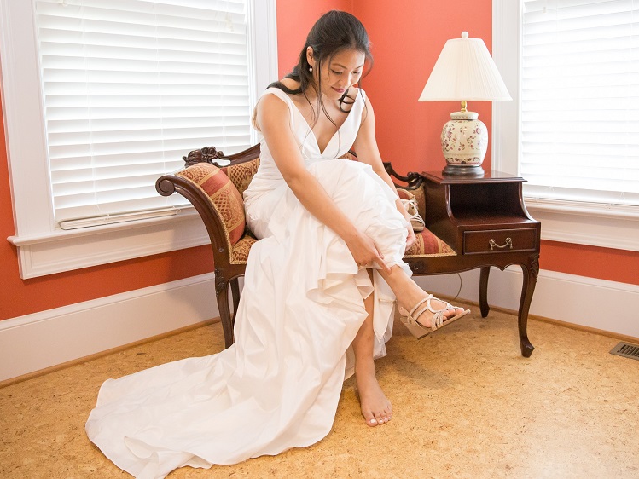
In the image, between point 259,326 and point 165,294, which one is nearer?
point 259,326

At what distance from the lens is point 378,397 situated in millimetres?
2191

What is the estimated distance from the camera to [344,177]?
2251 millimetres

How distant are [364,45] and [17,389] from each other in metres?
1.85

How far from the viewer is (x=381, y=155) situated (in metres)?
3.74

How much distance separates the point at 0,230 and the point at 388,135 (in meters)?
2.08

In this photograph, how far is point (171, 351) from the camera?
2.88m

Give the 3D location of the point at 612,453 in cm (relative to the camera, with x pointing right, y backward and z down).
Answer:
(89, -187, 65)

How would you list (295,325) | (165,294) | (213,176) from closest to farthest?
(295,325) → (213,176) → (165,294)

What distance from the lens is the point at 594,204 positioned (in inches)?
111

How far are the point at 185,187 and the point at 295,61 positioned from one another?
1410 mm

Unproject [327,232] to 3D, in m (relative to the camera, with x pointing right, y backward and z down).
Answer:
(0.03, -2.18, -0.02)

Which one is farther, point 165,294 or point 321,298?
point 165,294

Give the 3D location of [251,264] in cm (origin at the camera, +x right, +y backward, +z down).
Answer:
(-24, -228, 9)

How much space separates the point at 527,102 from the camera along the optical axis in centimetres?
302

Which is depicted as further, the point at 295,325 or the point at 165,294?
the point at 165,294

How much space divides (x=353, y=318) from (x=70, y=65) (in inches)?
62.0

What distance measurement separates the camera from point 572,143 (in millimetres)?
2865

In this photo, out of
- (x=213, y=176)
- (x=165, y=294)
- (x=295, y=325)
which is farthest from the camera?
(x=165, y=294)

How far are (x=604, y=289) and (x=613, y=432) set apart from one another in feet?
3.30

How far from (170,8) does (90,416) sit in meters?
1.82

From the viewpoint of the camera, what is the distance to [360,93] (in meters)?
2.62

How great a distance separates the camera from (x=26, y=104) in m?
2.52
